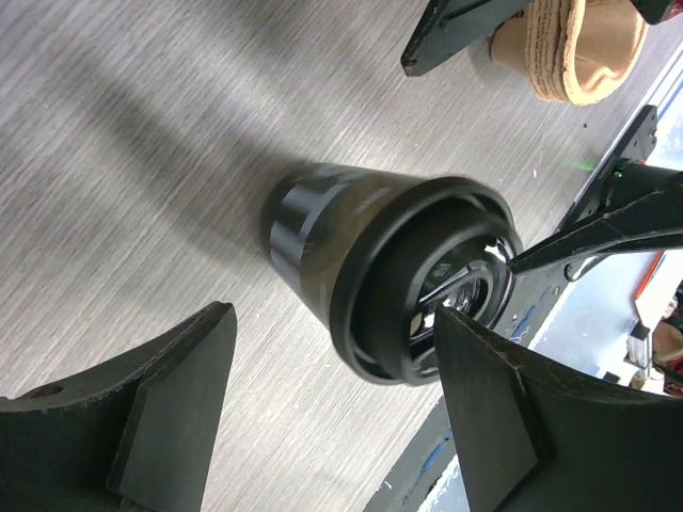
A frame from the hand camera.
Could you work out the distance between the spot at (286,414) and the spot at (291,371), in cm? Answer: 3.4 centimetres.
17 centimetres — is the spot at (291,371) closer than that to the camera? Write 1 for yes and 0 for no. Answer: 0
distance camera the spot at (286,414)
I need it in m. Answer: 0.284 metres.
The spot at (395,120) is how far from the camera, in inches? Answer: 9.9 inches.
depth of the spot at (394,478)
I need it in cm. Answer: 41.4 centimetres.
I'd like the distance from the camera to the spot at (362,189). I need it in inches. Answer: 6.6 inches.
